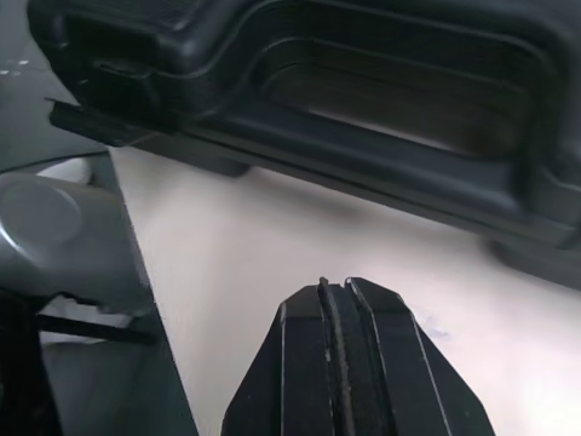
camera depth of the surface at [344, 245] - 15.5 cm.
the surface at [274, 234] observed depth - 16.2 cm.
the surface at [487, 420] camera distance - 6.0 cm.
the surface at [274, 234] / the surface at [487, 420] distance - 10.9 cm.
3D distance between the surface at [30, 11] and the surface at [344, 245] - 11.8 cm.
distance from camera to the surface at [473, 277] - 14.1 cm.
range to the surface at [196, 7] - 13.3 cm.
